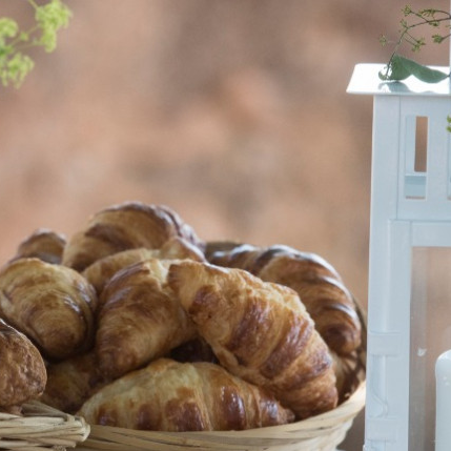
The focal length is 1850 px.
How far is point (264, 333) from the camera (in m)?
0.91
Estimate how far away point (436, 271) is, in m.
0.82
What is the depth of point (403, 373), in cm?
82.4
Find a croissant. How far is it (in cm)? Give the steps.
Pixel: (183, 401)
Opposite edges: (87, 401), (294, 415)
Span in the image = √((294 - 87)² + (415 - 401)²) = 207 px
Actual span ≈ 10.3 cm
Distance = focal length · actual span / span in the image = 1850 · 10.3 / 207 = 92.1 cm
